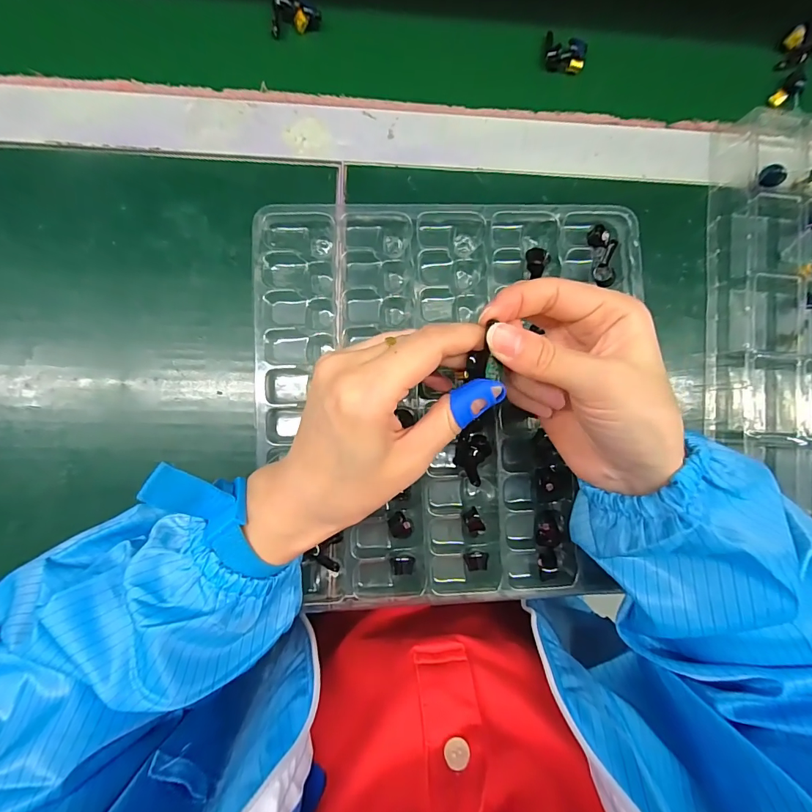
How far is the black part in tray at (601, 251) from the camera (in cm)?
28.2
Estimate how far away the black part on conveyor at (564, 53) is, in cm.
31.1
